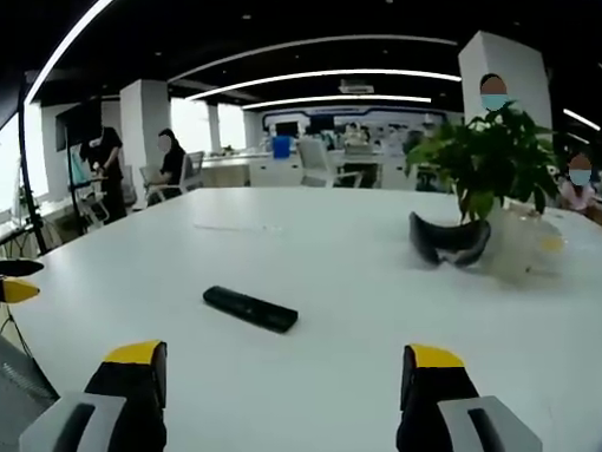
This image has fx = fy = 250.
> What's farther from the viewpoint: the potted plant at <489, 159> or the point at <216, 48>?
The point at <216, 48>.
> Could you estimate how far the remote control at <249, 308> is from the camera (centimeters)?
32.1 centimeters.
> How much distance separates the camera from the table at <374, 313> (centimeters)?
32.1 centimeters.
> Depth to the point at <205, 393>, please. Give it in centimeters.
19.9 centimeters.
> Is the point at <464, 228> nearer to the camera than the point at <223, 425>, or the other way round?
The point at <223, 425>.
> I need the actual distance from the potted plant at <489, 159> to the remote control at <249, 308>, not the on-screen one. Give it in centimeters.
47.6 centimeters.
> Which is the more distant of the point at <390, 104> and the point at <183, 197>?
The point at <390, 104>.
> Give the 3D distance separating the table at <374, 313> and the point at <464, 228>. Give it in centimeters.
26.4 centimeters.
